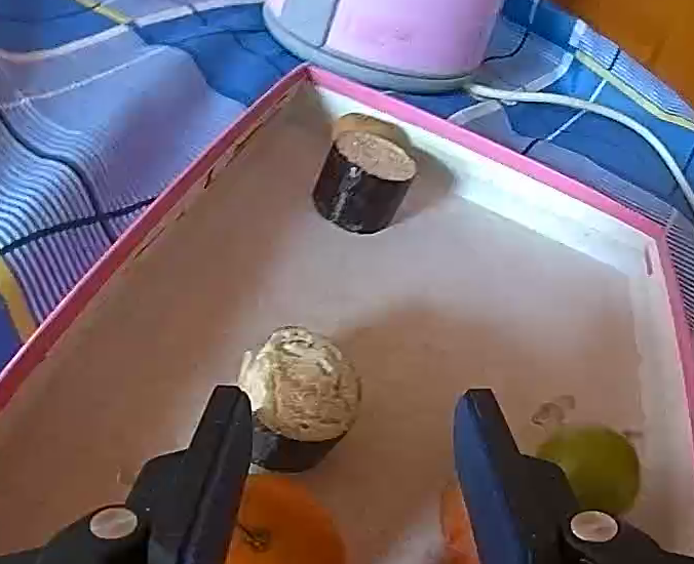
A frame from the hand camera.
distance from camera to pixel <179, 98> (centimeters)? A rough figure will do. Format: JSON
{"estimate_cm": 27}

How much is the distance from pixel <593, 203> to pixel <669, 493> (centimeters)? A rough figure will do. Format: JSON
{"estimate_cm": 14}

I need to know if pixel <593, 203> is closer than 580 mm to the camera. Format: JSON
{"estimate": true}

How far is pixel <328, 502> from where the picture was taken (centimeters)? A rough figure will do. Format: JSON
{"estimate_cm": 16}

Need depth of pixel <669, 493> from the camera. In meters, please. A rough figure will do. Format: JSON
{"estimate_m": 0.18}

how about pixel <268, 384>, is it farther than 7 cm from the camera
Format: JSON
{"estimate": true}

